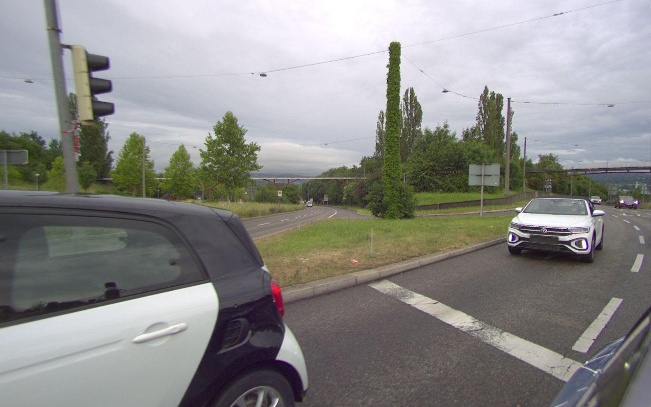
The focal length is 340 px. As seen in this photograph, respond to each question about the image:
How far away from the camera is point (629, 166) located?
67.2 meters

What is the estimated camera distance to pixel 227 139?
118ft

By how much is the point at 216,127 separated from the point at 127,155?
26011mm

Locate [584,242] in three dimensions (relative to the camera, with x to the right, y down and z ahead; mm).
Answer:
(5925, 936, 7589)

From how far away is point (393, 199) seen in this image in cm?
2303

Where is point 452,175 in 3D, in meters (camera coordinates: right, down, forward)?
(17.27, -3.08, 44.34)

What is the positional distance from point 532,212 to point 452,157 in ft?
123

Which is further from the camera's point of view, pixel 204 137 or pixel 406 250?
pixel 204 137

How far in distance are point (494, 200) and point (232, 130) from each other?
93.8ft

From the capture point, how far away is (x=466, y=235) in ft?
36.5

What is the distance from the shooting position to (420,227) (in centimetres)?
1415

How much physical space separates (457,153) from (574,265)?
3847 cm

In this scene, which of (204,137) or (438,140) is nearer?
(204,137)

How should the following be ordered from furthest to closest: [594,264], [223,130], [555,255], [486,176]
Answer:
[223,130] > [486,176] > [555,255] > [594,264]

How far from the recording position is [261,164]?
36.9 meters

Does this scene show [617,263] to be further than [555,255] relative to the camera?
No

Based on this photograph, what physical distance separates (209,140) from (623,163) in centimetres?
8324

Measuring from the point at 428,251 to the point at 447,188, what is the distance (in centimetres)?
3741

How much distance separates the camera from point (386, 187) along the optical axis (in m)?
23.6

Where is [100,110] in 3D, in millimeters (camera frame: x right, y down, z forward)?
(-2678, -1042, 4088)

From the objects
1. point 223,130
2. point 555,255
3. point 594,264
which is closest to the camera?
point 594,264

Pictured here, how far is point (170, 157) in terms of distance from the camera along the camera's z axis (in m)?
74.5

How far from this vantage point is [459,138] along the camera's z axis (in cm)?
4345
